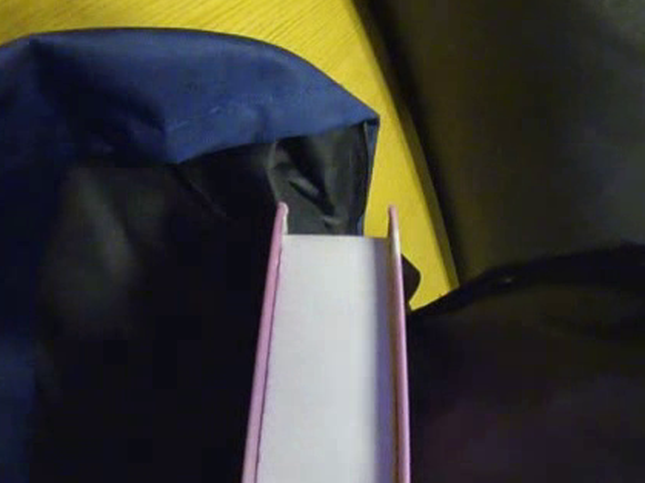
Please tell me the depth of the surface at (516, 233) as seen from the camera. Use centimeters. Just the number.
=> 41.8
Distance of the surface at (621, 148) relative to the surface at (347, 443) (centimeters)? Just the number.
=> 29.3
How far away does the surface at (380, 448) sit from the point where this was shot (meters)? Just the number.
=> 0.099
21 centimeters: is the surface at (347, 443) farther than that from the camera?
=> No
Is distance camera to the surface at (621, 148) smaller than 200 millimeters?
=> No
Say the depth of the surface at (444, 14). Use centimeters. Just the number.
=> 28.2
